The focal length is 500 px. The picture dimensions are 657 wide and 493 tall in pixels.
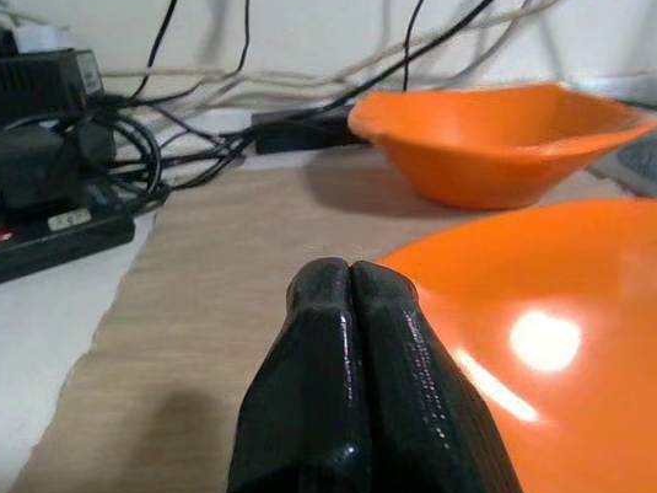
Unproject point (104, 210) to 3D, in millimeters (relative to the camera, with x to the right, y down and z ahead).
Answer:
(-148, -23, 323)

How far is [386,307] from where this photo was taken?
7.7 cm

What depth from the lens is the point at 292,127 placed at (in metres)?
0.49

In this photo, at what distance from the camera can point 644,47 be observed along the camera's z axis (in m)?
0.57

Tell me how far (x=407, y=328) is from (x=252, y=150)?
0.45 metres

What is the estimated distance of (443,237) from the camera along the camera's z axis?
0.917 ft

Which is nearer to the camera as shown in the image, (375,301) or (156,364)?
(375,301)

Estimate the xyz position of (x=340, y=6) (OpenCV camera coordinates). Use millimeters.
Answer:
(12, -245, 509)

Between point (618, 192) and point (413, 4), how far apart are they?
0.28 metres

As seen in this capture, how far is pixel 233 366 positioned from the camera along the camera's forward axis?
211 mm

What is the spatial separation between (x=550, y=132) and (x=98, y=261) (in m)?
0.35

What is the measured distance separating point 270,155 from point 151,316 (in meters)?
0.27

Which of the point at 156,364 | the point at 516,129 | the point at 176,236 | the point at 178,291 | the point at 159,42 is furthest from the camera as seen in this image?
the point at 159,42

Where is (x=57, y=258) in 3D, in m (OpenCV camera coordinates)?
(-0.172, 0.008, 0.307)

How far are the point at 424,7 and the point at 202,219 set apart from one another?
13.27 inches

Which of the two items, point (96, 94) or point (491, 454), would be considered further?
point (96, 94)

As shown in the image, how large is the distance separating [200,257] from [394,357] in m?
0.25

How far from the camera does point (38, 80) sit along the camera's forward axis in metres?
0.41

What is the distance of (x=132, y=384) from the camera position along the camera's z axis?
8.03 inches

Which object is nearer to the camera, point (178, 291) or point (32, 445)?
point (32, 445)

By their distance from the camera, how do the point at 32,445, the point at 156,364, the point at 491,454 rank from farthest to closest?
the point at 156,364, the point at 32,445, the point at 491,454

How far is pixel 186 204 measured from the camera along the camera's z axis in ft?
1.25

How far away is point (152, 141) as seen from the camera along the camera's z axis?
14.85 inches
